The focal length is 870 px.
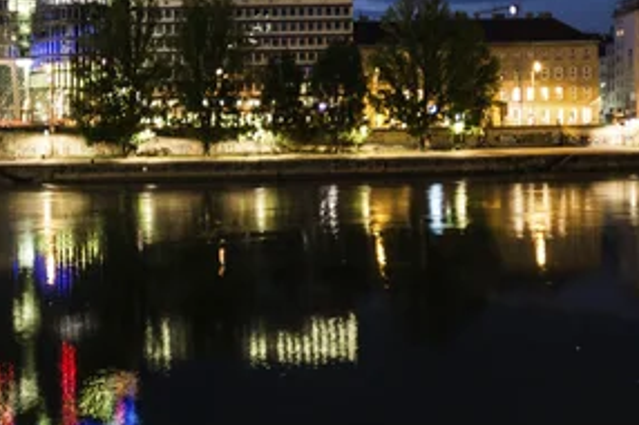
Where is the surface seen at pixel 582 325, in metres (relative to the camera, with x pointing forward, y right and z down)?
(32.83, 9.50, 4.03)

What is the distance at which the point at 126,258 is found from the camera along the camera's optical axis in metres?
45.7

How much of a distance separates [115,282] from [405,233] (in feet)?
67.0

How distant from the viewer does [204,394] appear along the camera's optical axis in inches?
996

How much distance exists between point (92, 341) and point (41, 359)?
7.65 feet

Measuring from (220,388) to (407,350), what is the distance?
277 inches

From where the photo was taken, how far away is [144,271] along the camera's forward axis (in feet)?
139

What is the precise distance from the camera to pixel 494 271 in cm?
4227

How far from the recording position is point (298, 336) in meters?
31.1

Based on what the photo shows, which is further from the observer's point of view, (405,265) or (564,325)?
(405,265)

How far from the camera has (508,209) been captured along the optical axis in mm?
65483

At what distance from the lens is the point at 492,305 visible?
118 feet

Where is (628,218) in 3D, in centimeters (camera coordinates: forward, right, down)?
(6072, 2096, 26)

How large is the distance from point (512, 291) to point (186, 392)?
17578 millimetres

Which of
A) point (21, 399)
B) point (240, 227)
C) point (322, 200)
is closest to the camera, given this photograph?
point (21, 399)

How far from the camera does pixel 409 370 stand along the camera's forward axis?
27759mm

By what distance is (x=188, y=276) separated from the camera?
41299 millimetres

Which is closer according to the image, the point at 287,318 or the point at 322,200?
the point at 287,318

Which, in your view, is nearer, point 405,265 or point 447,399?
point 447,399

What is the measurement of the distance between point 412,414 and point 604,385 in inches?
244

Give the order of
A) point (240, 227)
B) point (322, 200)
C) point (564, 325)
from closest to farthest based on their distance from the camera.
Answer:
point (564, 325) < point (240, 227) < point (322, 200)

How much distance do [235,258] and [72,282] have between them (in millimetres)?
9127

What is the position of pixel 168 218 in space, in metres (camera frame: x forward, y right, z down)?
(62.27, -10.90, 0.38)
